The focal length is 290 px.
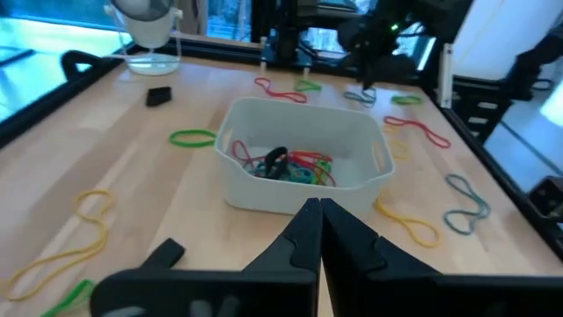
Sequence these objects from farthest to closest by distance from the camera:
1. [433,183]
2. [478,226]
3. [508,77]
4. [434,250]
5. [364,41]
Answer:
[508,77] > [364,41] > [433,183] > [478,226] > [434,250]

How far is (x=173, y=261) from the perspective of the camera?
0.263 metres

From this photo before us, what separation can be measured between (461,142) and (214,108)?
1.523ft

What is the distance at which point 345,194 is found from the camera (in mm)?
305

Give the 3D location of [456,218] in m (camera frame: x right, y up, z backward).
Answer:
(0.226, -0.074, -0.369)

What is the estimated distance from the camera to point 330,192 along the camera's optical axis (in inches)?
11.98

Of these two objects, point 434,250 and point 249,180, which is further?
point 434,250

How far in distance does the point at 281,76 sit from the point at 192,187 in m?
0.416

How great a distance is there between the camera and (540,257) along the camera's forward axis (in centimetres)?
33.3

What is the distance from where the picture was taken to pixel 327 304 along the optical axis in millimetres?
259

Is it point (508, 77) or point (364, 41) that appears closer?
point (364, 41)

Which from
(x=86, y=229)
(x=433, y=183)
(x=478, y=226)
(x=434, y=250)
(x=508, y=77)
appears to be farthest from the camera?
(x=508, y=77)

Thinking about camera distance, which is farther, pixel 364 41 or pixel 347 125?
pixel 364 41

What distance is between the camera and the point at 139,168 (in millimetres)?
369

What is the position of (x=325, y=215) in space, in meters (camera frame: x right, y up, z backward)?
(0.013, -0.017, -0.089)

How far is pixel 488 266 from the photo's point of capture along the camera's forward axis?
314 mm

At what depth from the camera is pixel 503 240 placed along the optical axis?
0.348 meters

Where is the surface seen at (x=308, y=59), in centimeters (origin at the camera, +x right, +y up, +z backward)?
(6.0, 25.4, -70.4)

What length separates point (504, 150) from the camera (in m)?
2.248

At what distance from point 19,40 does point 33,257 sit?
3.691 meters

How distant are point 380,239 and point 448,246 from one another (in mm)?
318

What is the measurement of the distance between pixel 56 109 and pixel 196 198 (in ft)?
1.008

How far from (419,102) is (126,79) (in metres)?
0.633
